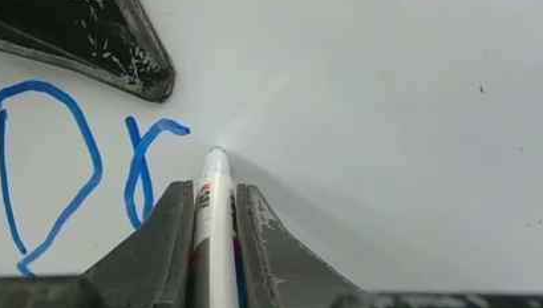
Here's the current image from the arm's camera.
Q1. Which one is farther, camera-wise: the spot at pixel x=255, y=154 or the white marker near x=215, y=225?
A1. The spot at pixel x=255, y=154, it's more distant.

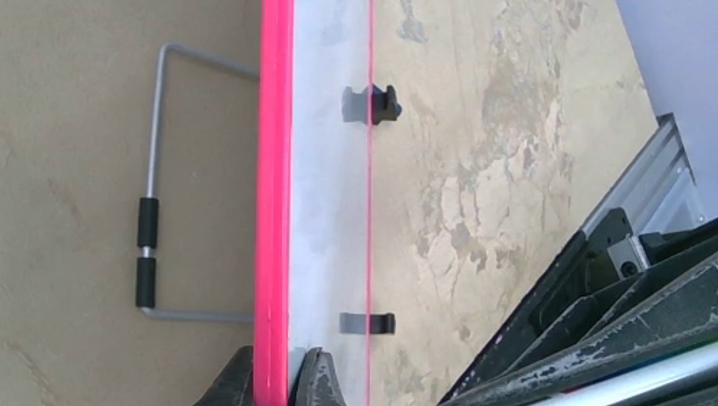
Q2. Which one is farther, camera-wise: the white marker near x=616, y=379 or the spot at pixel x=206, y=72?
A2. The spot at pixel x=206, y=72, it's more distant.

